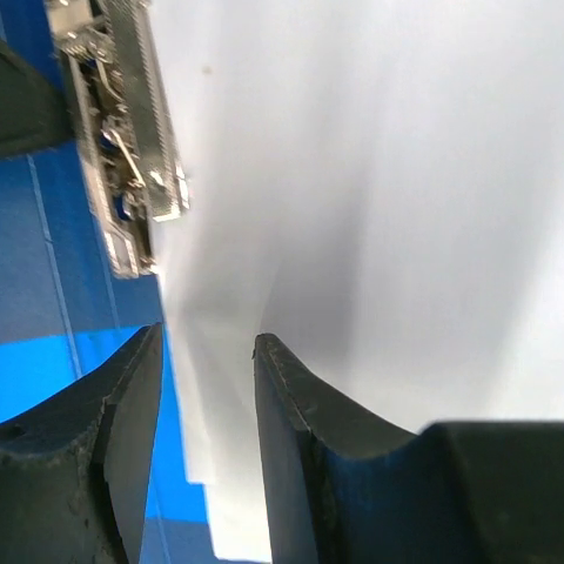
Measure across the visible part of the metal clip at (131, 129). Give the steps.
Real span: about 2.8 cm
Edge pixels: (77, 141), (170, 121)
Apparent span = sqrt((170 - 77)^2 + (141 - 121)^2) = 95 px
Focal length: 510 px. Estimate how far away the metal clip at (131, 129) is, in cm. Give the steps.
Distance from the camera = focal length * real span / apparent span = 510 * 2.8 / 95 = 15.0 cm
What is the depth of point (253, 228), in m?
0.144
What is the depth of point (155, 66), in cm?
14.3
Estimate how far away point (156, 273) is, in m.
0.162
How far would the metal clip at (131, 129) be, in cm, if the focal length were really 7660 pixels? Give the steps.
Distance from the camera = focal length * real span / apparent span = 7660 * 2.8 / 95 = 225.8 cm
